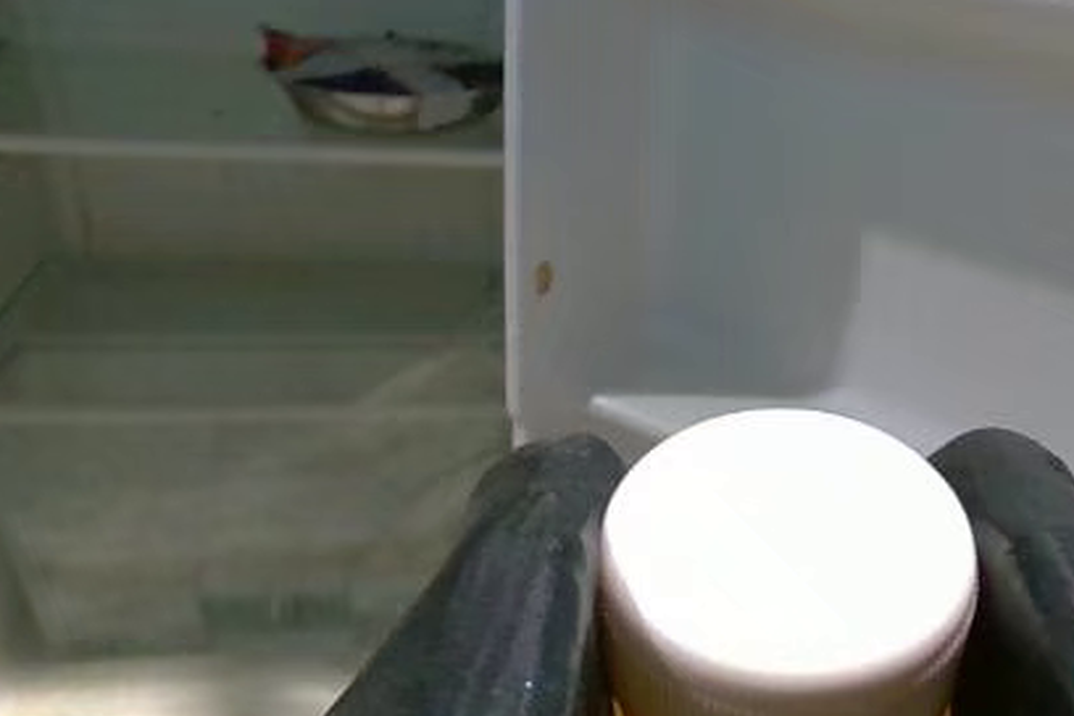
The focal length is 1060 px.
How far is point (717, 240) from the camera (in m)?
0.451
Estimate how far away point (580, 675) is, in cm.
6.7
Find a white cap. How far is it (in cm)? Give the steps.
Position in the image: (788, 554)
Edges: (606, 613), (970, 613)
Span in the image = 970 − 606 = 364 px
True span ≈ 2.6 cm
Depth = focal length × true span / span in the image = 1060 × 2.6 / 364 = 7.6 cm
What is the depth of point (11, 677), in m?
0.745
